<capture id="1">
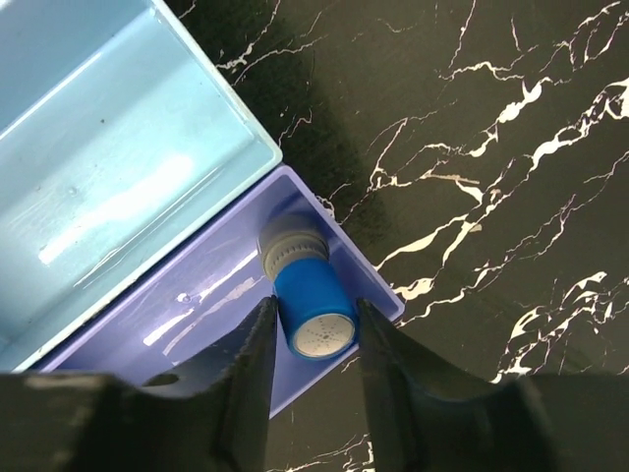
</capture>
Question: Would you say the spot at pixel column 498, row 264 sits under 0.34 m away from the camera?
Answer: Yes

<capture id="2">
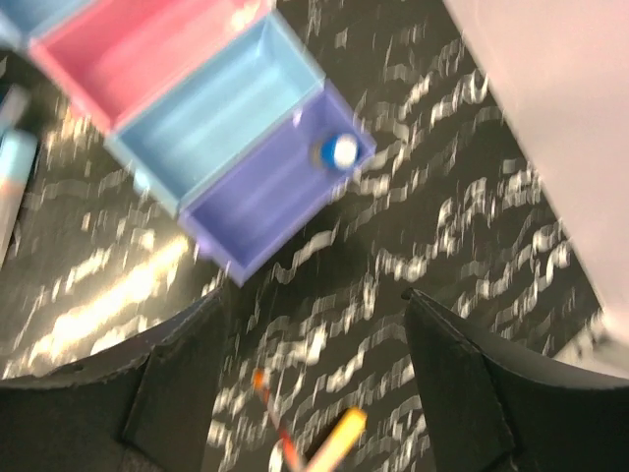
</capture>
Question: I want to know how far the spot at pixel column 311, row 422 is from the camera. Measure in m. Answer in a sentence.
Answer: It's about 0.441 m away.

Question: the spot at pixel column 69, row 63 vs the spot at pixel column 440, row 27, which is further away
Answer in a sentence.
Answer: It would be the spot at pixel column 440, row 27.

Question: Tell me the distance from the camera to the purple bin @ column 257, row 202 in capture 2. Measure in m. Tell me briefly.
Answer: Roughly 0.392 m.

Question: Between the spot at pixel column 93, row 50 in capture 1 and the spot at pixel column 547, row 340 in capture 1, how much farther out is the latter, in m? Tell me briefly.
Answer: 0.116 m farther.

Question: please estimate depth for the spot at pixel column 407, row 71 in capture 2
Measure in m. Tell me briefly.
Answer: 0.422 m.

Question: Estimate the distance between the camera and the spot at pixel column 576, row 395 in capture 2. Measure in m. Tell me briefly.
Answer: Somewhere near 0.045 m.

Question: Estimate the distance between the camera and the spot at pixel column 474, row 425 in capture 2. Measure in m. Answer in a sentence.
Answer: The camera is 0.073 m from the spot at pixel column 474, row 425 in capture 2.

